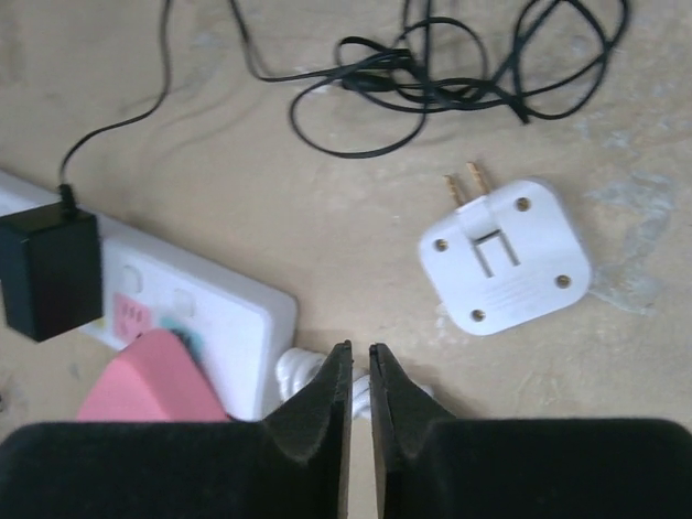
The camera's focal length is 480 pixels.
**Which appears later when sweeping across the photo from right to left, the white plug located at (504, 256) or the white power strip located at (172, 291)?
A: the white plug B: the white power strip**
B

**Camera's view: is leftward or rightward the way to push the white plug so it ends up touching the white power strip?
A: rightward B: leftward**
B

